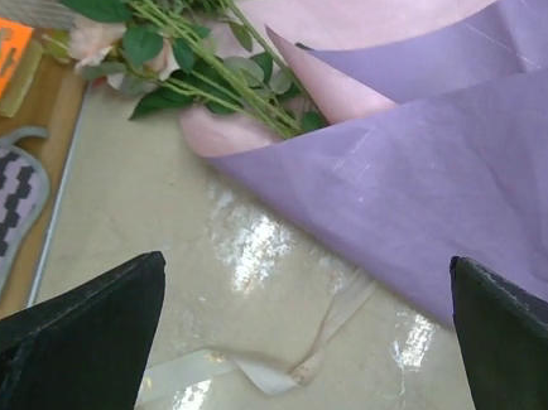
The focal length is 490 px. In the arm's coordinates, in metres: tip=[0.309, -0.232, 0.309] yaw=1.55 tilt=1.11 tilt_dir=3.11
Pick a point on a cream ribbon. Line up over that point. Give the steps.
Cream ribbon: pixel (163, 380)
Where the gripper would land: (307, 300)
Offset right in the picture ≈ -0.119 m
Offset up in the picture ≈ -0.065 m
Picture right, in the arm's axes = (cos(yaw), sin(yaw)) = (cos(1.55), sin(1.55)) = (0.021, 1.000)
Picture up, in the arm's axes = (-sin(yaw), cos(yaw)) = (-1.000, 0.021)
Move = offset right × picture right + offset up × picture up = -0.119 × (0.021, 1.000) + (-0.065) × (-1.000, 0.021) = (0.063, -0.120) m
New position = tip + move = (0.309, -0.232) + (0.063, -0.120) = (0.372, -0.352) m
Length of the move = √(0.063² + (-0.120)²) = 0.136 m
Lined up already (within 0.02 m)? 0.136 ≥ 0.02, so no
